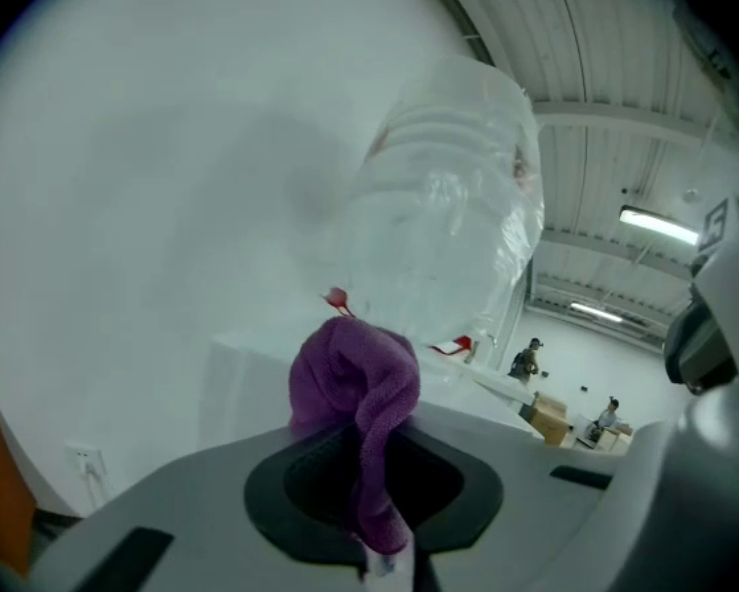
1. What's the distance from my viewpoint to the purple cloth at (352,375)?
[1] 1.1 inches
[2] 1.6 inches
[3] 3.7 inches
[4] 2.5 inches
3
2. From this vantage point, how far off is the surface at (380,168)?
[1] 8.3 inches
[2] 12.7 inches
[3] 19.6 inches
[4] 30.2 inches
1
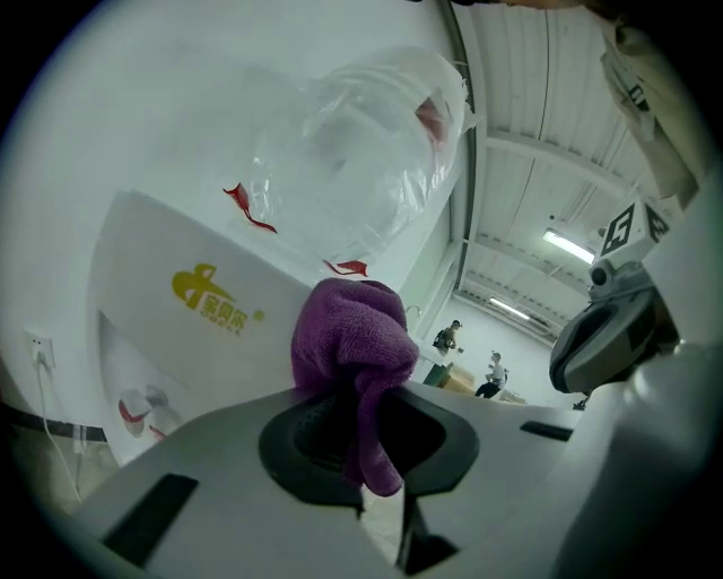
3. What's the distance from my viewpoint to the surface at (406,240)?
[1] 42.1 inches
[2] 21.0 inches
1
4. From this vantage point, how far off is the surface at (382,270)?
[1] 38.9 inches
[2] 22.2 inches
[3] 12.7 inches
1
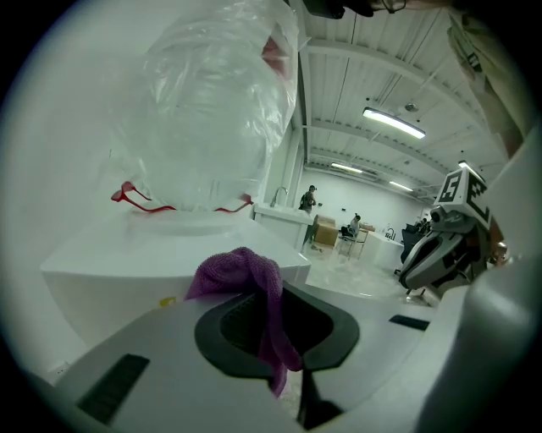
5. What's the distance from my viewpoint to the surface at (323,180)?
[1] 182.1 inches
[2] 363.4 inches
1
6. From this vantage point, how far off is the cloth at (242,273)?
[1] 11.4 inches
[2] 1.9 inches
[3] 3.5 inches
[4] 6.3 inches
3
